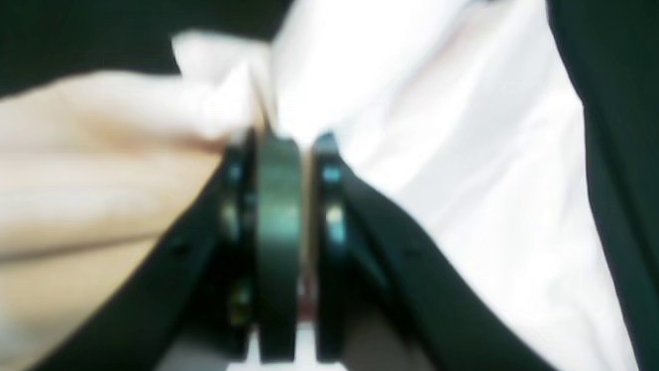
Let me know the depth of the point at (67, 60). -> ~22.9 cm
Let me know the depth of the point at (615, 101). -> ~26.2 cm
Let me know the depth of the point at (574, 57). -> ~26.0 cm
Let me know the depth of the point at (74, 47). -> ~23.0 cm
